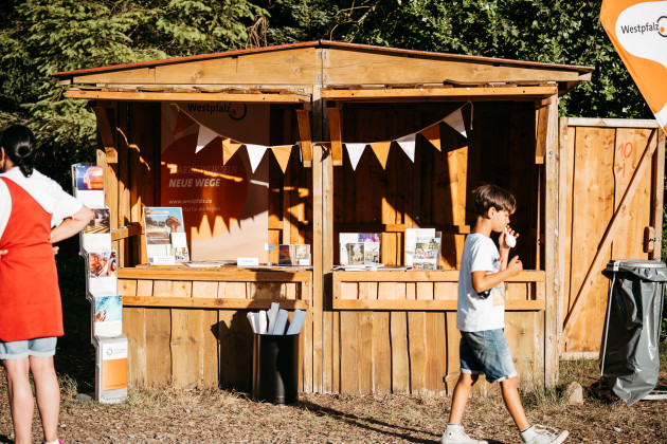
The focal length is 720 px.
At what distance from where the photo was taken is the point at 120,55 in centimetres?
1162

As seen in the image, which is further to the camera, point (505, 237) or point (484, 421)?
point (484, 421)

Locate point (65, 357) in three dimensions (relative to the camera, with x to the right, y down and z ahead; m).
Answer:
(-2.96, 1.50, 7.98)

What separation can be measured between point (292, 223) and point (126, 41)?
7.32 metres

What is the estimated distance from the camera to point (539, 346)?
6.35 meters

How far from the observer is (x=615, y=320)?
20.2ft

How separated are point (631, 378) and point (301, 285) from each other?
2864 mm

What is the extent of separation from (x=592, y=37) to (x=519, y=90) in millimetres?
4460

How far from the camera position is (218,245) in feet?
24.9

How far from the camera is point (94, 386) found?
21.1 ft

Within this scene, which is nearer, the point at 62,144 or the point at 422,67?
the point at 422,67

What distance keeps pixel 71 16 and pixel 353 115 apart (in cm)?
652

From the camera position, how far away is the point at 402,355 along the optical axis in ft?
20.9

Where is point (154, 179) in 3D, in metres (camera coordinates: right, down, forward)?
(-1.89, -0.45, 7.63)

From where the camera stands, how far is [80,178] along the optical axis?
19.8 ft

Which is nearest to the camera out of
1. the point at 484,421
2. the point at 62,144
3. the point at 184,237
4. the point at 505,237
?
the point at 505,237

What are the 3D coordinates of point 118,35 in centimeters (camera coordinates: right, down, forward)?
(-358, -310, 1203)

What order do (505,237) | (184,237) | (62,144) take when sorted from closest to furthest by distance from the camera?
(505,237) → (184,237) → (62,144)

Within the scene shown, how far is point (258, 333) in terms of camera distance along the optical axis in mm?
6043

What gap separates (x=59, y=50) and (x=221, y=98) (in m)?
7.83

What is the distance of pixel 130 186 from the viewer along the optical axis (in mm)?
7332

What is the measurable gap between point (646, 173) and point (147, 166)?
5.24 m

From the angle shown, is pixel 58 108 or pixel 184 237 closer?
pixel 184 237
